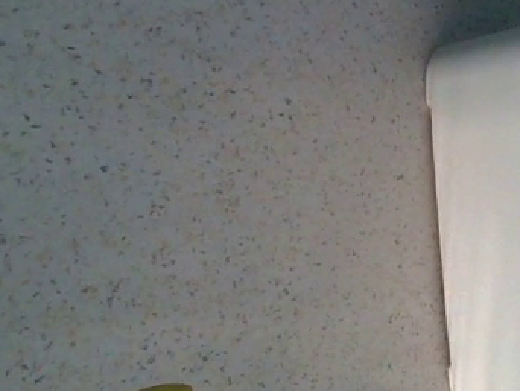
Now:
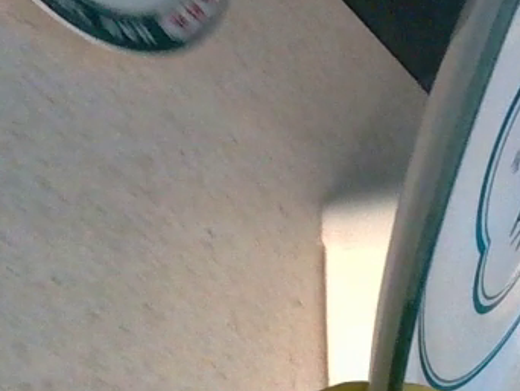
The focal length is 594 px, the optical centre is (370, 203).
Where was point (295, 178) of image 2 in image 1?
[390, 29]
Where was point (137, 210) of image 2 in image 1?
[194, 80]
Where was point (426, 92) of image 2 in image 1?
out of view
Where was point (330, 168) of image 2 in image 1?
[433, 13]
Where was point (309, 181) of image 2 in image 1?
[408, 32]
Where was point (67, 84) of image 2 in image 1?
out of view
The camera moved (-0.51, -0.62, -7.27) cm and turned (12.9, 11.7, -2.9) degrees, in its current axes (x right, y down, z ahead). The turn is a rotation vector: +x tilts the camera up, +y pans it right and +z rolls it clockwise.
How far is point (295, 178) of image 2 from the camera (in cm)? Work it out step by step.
Match in image 1: (390, 29)
Lens distortion: small
Corrected for the turn = (390, 29) rotated by (-12.9, -11.7, 2.9) degrees = (274, 165)
Disparity in x = 274 - 295 = -21 px
Pixels from centre = 274 - 370 = -96 px
Depth = (focal length × move right - pixels from centre × move ahead) / disparity = (594 × (-0.51) - (-96) × (-7.27)) / (-21) = (-302.94 - 697.92) / (-21) = -1000.86 / (-21) = 47.7 cm
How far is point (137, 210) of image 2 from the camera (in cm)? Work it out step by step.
Match in image 1: (194, 80)
Lens distortion: small
Corrected for the turn = (194, 80) rotated by (-12.9, -11.7, 2.9) degrees = (61, 199)
Disparity in x = 61 - 137 = -76 px
Pixels from centre = 61 - 370 = -309 px
Depth = (focal length × move right - pixels from centre × move ahead) / disparity = (594 × (-0.51) - (-309) × (-7.27)) / (-76) = (-302.94 - 2246.43) / (-76) = -2549.37 / (-76) = 33.5 cm
